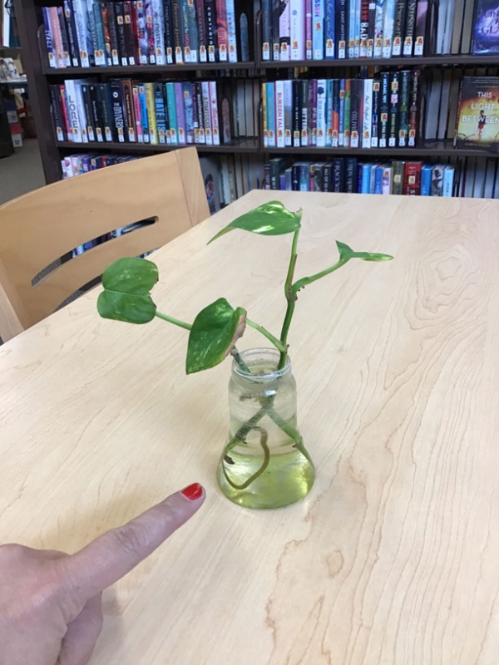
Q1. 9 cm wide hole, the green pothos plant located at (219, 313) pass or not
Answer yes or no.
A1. no

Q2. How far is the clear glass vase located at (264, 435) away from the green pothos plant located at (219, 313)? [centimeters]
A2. about 11.4 cm

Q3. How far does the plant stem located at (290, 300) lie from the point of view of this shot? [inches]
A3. about 23.4 in

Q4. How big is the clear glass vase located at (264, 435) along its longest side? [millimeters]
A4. about 112 mm

